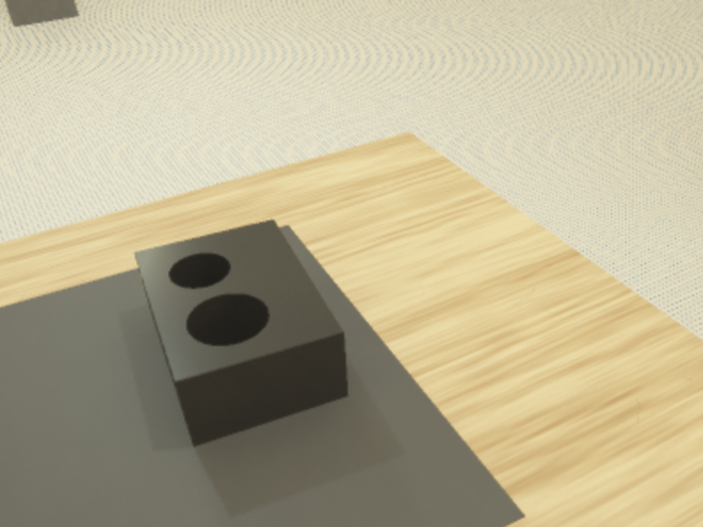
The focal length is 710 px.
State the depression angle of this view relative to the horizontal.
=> 35°
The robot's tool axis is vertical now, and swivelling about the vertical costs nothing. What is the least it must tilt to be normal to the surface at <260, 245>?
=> 0°
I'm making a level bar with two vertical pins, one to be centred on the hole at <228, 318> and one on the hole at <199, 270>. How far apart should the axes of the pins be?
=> 51 millimetres
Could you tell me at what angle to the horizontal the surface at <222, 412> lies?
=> 90°
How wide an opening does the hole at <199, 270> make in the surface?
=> 36 millimetres
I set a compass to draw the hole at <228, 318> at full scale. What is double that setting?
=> 45 millimetres
